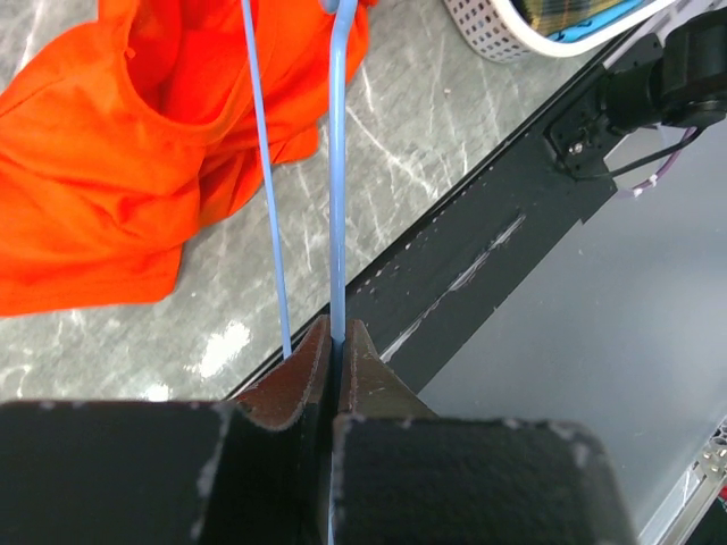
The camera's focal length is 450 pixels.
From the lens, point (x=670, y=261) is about twenty-two inches away.
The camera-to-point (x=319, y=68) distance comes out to fourteen inches.
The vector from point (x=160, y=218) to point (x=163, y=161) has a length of two inches.
